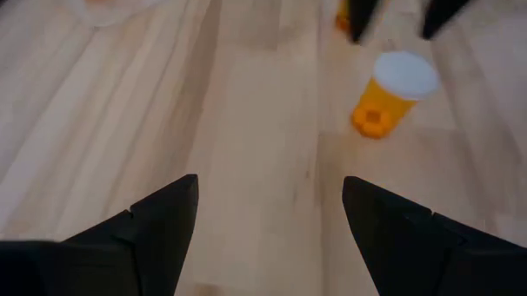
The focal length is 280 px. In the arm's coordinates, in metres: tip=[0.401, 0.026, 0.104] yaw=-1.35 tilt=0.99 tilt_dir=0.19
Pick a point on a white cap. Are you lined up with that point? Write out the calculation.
White cap: at (406, 75)
Where the gripper would land if lowered straight down: (260, 263)
Offset right in the picture: about 0.111 m
Offset up in the picture: about 0.119 m
Picture right, in the arm's axes = (cos(yaw), sin(yaw)) = (cos(-1.35), sin(-1.35)) = (0.219, -0.976)
Picture up, in the arm's axes = (-sin(yaw), cos(yaw)) = (0.976, 0.219)
Move = offset right * picture right + offset up * picture up = 0.111 * (0.219, -0.976) + 0.119 * (0.976, 0.219) = (0.140, -0.082) m
Goal = tip + move = (0.401, 0.026) + (0.140, -0.082) = (0.541, -0.056) m
Length of the move = sqrt(0.140^2 + (-0.082)^2) = 0.162 m
Lined up (within 0.02 m)? 0.162 >= 0.02, so no
